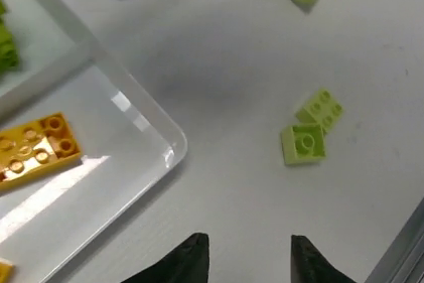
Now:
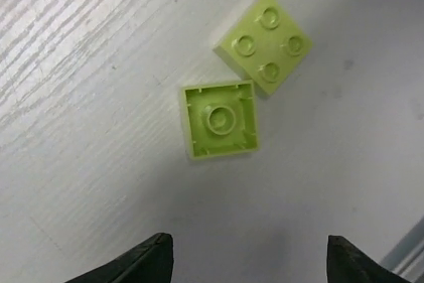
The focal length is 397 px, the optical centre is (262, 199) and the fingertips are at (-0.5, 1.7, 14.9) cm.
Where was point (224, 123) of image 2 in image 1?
[309, 143]
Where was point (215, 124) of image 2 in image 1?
[305, 143]
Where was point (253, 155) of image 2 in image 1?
[321, 163]
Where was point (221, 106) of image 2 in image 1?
[307, 135]
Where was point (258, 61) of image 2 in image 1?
[322, 115]
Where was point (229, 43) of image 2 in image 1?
[308, 107]
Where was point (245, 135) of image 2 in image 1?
[319, 150]
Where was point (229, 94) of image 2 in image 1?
[310, 130]
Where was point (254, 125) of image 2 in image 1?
[323, 145]
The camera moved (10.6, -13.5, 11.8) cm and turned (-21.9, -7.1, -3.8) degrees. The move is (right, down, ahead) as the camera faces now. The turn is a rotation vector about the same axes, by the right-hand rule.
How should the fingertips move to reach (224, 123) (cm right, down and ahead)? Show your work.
Match in image 1: (309, 143)
Lens distortion: small
Corrected for the turn = (309, 143) rotated by (21.9, 7.1, 3.8) degrees = (381, -28)
Disparity in x = 381 - 224 = 157 px
Pixels from centre = 381 - 262 = 119 px
Depth = (focal length * move right - pixels from centre * move ahead) / disparity = (397 * 10.6 - 119 * 11.8) / 157 = (4208.2 - 1404.2) / 157 = 2804 / 157 = 17.9 cm
Right of the camera = (x - centre x) * depth / focal length = (224 - 262) * 17.9 / 397 = -1.7 cm
Down from the camera = (y - centre y) * depth / focal length = (123 - 199) * 17.9 / 397 = -3.4 cm
From the fingertips = (right, down, depth) - fingertips = (-1.7, -3.4, 17.9) - (-0.5, 1.7, 14.9) = (-1.2, -5.1, 3.0) cm
If I closed now, would that point be between the fingertips? no
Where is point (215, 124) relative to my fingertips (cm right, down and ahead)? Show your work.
Match in image 1: (305, 143)
Lens distortion: small
Corrected for the turn = (305, 143) rotated by (21.9, 7.1, 3.8) degrees = (376, -28)
Disparity in x = 376 - 215 = 161 px
Pixels from centre = 376 - 262 = 114 px
Depth = (focal length * move right - pixels from centre * move ahead) / disparity = (397 * 10.6 - 114 * 11.8) / 161 = (4208.2 - 1345.2) / 161 = 2863 / 161 = 17.8 cm
Right of the camera = (x - centre x) * depth / focal length = (215 - 262) * 17.8 / 397 = -2.1 cm
Down from the camera = (y - centre y) * depth / focal length = (124 - 199) * 17.8 / 397 = -3.4 cm
From the fingertips = (right, down, depth) - fingertips = (-2.1, -3.4, 17.8) - (-0.5, 1.7, 14.9) = (-1.6, -5.1, 2.9) cm
If I closed now, would that point be between the fingertips? no
